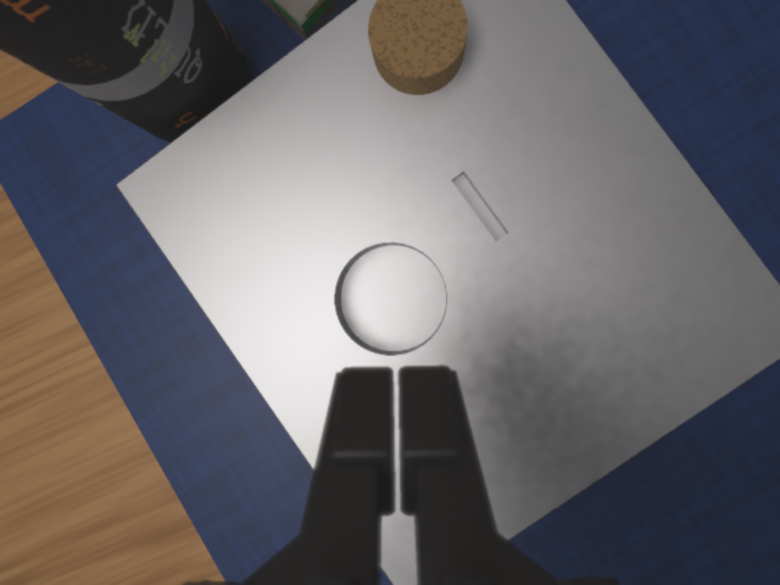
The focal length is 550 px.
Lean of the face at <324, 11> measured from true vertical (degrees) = 0 degrees
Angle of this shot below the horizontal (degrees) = 86 degrees
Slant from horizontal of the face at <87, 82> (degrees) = 90 degrees
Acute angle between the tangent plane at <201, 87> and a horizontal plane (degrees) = 90 degrees
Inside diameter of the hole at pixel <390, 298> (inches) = 1.5 inches
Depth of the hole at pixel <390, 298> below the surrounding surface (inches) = 0.6 inches
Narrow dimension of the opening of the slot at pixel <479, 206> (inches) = 0.2 inches
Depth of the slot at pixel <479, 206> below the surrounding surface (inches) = 0.2 inches
